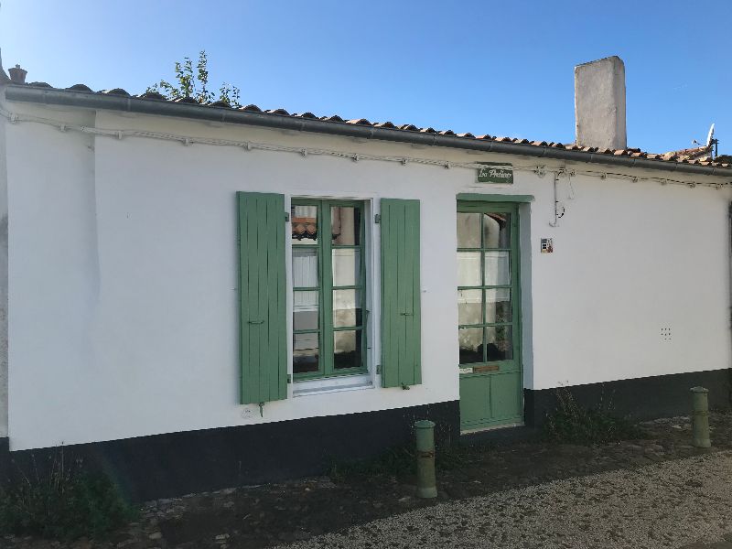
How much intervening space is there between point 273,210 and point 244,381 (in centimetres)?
144

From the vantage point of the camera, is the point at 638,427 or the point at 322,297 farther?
the point at 638,427

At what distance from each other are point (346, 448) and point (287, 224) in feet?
6.88

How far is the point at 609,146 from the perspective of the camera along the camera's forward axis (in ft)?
26.7

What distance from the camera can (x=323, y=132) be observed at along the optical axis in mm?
4527

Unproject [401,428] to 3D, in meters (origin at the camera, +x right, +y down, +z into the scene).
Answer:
(0.34, 1.47, 5.17)

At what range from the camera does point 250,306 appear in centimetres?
452

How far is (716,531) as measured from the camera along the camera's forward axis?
3.89 meters

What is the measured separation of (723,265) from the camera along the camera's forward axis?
7.08m

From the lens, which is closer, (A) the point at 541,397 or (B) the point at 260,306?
(B) the point at 260,306

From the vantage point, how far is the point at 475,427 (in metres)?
5.76

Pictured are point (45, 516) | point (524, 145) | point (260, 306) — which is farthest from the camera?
point (524, 145)

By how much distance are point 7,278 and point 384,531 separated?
10.7 ft

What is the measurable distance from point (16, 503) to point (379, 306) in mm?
3119

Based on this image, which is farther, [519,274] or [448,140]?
[519,274]

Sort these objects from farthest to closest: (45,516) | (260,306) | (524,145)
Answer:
(524,145)
(260,306)
(45,516)

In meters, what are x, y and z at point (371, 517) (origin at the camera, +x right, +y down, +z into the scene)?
(0.04, 1.84, 4.11)

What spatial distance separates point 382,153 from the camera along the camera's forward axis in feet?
16.6

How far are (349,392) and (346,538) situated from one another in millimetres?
1384

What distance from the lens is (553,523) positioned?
13.2 ft

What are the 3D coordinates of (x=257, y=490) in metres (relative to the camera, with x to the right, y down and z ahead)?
(-0.91, 1.81, 4.54)

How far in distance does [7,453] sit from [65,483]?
1.49ft

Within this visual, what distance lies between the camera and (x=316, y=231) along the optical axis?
4.97 meters
